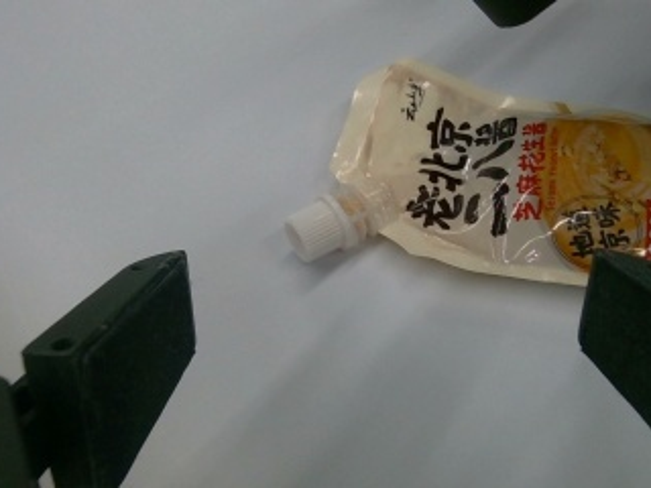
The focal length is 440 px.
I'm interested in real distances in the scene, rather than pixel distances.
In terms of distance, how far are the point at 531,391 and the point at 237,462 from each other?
3.39 inches

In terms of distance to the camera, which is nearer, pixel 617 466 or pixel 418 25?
pixel 617 466

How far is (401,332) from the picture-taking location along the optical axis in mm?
139

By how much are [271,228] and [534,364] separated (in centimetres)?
9.9

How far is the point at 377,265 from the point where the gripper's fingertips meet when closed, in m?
0.04

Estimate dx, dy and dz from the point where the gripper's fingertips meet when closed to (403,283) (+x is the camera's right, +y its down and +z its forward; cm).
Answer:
(1.4, 0.6, 3.5)

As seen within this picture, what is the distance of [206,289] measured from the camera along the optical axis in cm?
15.5

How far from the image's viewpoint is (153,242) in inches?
6.63

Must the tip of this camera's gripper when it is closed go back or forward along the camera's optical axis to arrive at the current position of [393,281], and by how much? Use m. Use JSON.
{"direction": "forward", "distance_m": 0.036}

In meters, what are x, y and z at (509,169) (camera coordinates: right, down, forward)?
(0.064, -0.026, 0.152)

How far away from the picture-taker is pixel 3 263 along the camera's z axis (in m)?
0.17

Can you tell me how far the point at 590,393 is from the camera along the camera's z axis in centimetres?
12.2

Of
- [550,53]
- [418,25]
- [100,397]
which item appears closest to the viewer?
[100,397]

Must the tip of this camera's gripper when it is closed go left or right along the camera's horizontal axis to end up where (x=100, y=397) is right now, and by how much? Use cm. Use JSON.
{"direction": "left", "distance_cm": 4.4}

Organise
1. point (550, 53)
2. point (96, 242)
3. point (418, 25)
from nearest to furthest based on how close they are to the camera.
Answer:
point (96, 242), point (550, 53), point (418, 25)

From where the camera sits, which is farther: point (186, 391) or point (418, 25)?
point (418, 25)

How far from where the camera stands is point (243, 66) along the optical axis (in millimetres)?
223

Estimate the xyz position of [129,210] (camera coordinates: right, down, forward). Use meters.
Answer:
(-0.079, -0.013, 0.179)

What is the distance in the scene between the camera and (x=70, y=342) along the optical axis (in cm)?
6.2

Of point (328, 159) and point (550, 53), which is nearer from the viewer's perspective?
point (328, 159)

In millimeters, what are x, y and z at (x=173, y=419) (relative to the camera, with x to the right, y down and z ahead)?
(-45, 52, 132)

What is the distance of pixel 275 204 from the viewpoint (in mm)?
172

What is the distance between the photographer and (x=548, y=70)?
199mm

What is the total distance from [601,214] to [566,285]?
0.03m

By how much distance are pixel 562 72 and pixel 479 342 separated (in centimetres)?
14.0

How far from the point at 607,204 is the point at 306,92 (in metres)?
0.13
